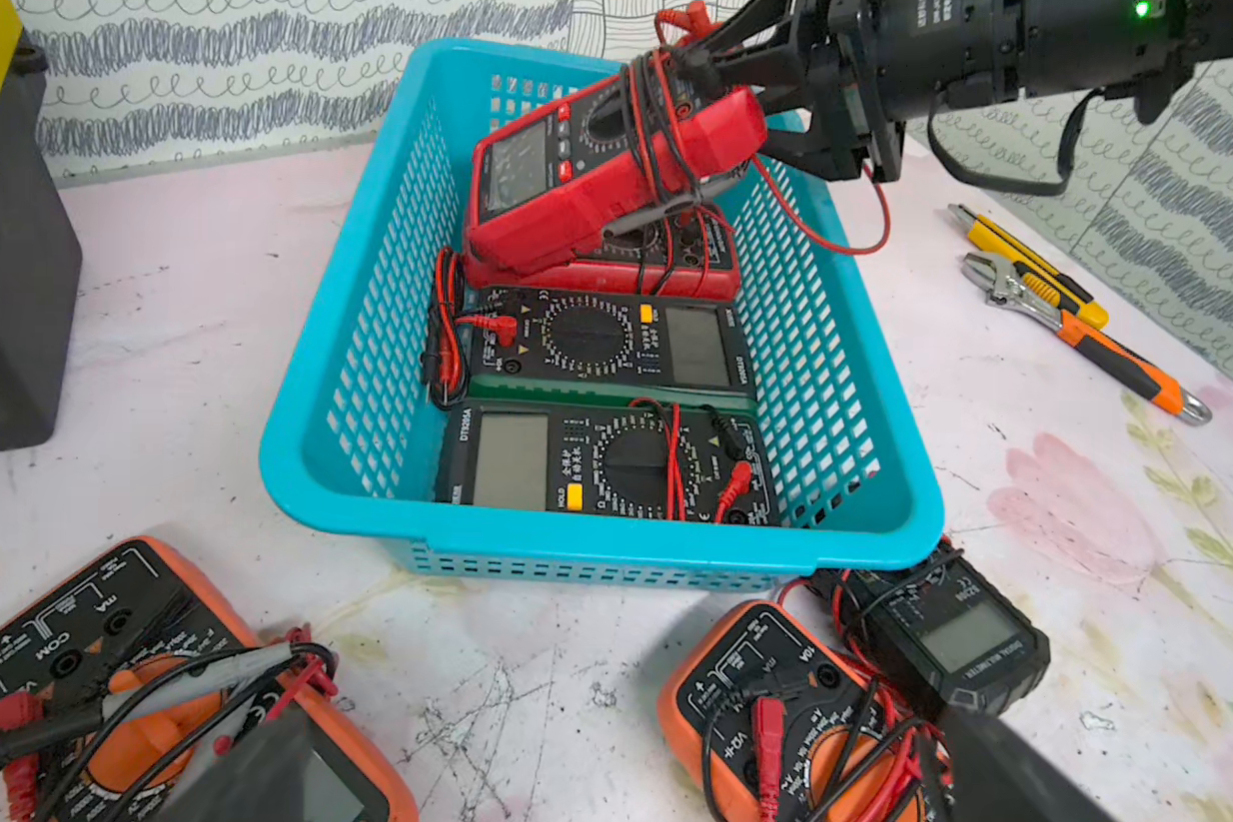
Which has the larger depth value, the turquoise basket or the red multimeter @ (558, 170)?
A. the turquoise basket B. the red multimeter
B
